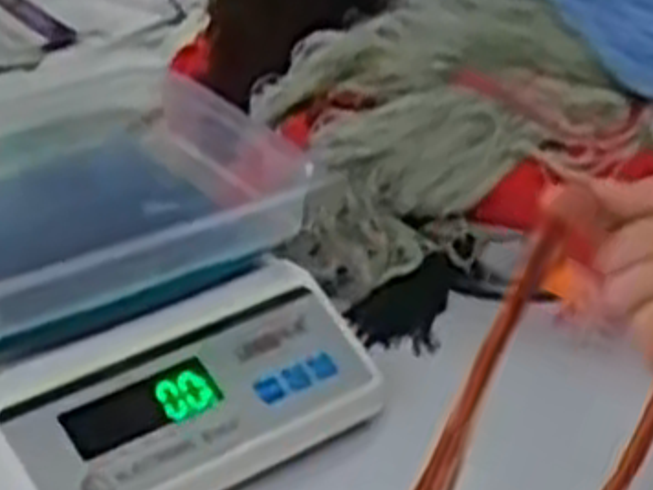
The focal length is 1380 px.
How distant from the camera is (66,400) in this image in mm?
612

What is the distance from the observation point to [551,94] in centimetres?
79.0

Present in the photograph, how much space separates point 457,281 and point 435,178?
2.38 inches

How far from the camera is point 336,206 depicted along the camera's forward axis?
77.6cm

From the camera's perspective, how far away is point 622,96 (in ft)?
2.547

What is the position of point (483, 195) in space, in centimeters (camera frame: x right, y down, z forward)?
(9.1, -2.8, 80.0)

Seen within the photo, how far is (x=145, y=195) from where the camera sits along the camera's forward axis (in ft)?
2.443

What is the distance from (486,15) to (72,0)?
1.636ft

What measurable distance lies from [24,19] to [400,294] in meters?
0.478

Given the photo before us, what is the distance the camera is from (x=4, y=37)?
109.1 centimetres

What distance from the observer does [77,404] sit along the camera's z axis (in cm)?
61.4

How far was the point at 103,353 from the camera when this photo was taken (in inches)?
25.36

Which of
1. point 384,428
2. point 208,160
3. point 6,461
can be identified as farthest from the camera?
point 208,160

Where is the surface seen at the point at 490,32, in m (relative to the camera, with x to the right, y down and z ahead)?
(0.093, -0.120, 0.789)

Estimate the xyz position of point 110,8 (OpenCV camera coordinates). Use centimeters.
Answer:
(-17.6, -19.3, 114.3)

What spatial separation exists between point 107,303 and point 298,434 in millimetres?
108

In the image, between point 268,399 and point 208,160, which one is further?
point 208,160

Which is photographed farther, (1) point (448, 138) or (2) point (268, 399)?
(1) point (448, 138)

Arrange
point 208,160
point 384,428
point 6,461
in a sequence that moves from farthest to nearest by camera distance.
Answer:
point 208,160 → point 384,428 → point 6,461

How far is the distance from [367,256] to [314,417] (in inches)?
5.99

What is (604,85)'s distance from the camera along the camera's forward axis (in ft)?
2.560

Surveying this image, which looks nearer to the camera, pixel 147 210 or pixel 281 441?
pixel 281 441

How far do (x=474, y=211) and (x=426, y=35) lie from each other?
0.342ft
